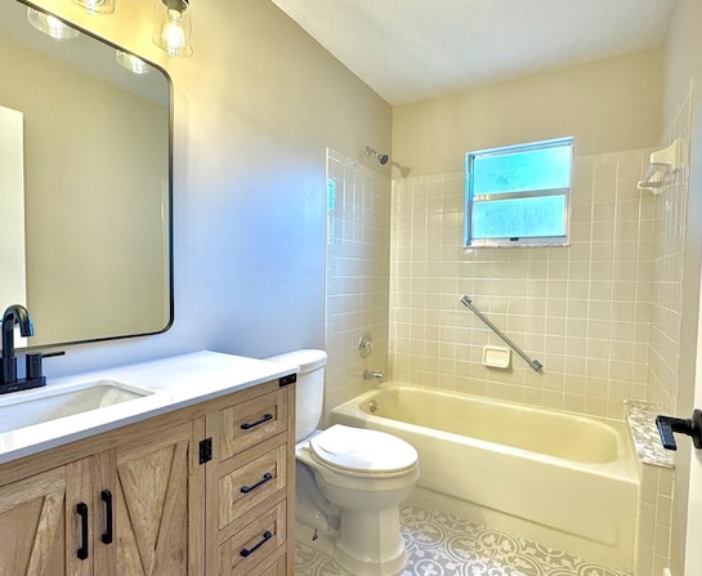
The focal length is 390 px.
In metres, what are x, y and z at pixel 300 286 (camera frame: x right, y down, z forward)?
(-0.27, 0.00, 2.10)

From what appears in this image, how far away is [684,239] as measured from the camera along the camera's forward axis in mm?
1526

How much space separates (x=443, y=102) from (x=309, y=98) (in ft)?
3.66

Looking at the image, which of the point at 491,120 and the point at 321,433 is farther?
the point at 491,120

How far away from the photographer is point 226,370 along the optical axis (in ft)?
4.17

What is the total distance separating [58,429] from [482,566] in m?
1.73

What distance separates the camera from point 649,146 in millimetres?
2216

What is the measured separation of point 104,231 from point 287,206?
88 centimetres

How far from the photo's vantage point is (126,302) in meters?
1.34

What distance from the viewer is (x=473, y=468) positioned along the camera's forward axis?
1.97 meters

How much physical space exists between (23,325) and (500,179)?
2661mm

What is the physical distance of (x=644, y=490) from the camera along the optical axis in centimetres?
156

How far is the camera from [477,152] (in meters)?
2.70

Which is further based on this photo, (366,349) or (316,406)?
(366,349)

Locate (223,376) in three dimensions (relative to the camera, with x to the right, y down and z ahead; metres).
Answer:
(-0.39, 0.27, 1.18)

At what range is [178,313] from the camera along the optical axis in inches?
58.6

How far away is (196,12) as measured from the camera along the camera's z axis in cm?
156

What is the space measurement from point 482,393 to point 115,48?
2.66 metres

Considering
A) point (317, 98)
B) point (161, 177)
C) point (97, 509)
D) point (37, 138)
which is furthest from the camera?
point (317, 98)

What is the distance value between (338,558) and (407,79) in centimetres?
273

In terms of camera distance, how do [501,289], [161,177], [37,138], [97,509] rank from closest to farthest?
[97,509]
[37,138]
[161,177]
[501,289]

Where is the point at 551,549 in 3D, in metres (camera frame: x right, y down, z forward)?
(0.93, 1.22, 1.78)

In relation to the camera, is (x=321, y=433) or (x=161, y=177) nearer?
(x=161, y=177)
